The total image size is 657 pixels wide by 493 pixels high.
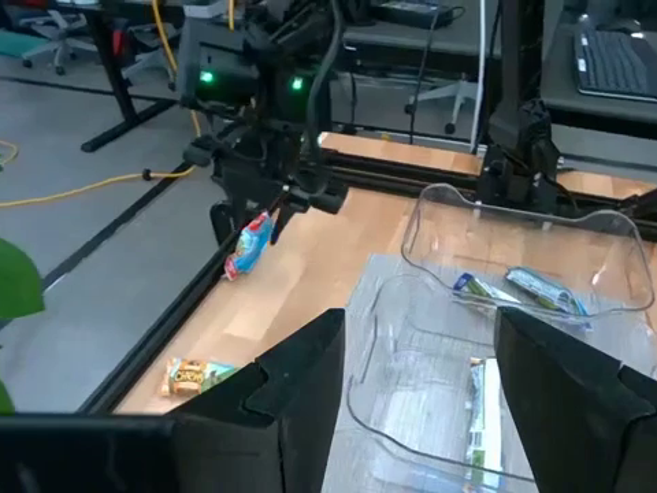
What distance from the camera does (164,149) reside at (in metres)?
2.926

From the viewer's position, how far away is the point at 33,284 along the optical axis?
0.497 ft

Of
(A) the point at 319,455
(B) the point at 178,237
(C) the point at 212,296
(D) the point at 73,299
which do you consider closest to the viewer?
(A) the point at 319,455

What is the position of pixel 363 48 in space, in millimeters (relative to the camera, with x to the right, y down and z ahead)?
(83, -457, 1021)

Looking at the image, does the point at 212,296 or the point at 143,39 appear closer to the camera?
the point at 212,296

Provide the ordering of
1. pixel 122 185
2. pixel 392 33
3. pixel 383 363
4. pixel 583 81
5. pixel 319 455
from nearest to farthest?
pixel 319 455, pixel 383 363, pixel 583 81, pixel 392 33, pixel 122 185

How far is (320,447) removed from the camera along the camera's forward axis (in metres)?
0.080

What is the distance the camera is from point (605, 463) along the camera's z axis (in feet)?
0.194

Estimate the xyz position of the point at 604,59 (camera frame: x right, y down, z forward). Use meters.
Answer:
(0.652, -0.443, 0.986)

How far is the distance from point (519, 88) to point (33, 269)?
1.964 ft

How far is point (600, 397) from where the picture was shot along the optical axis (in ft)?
0.197

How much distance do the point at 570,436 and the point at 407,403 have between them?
16.39 inches

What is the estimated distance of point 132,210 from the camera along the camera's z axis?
7.917ft

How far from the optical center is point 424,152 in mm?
850

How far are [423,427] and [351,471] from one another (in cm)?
8.3

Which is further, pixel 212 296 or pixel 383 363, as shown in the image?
pixel 212 296

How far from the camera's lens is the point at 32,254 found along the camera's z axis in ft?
7.176

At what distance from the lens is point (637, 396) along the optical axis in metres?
0.058

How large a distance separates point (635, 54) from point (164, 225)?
204.9 centimetres

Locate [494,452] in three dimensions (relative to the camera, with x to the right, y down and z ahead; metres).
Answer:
(0.157, 0.195, 0.402)

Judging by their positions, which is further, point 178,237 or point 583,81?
point 178,237

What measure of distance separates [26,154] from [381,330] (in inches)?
125.65

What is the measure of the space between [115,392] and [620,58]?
121.4 centimetres
